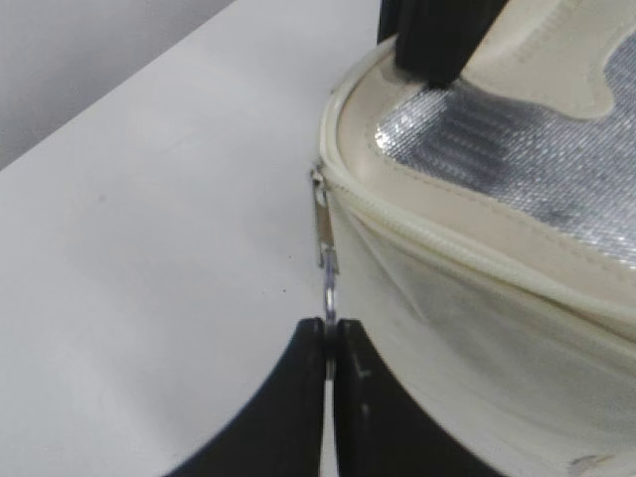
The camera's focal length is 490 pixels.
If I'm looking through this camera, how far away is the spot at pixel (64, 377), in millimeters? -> ~272 millimeters
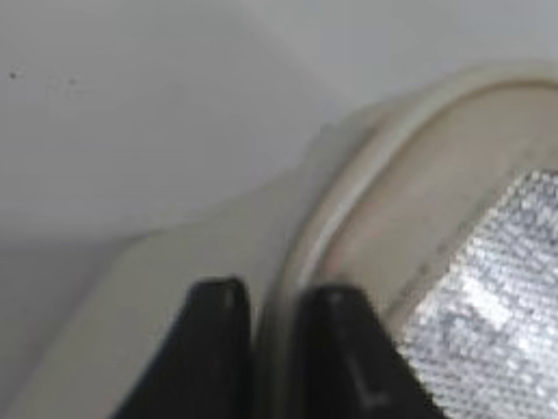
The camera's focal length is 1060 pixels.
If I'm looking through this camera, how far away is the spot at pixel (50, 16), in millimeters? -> ~280 millimeters
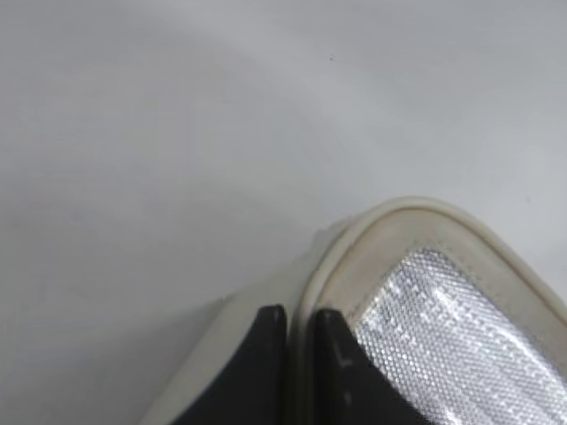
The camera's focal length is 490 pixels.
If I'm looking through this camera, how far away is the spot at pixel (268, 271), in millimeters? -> ~279 millimeters
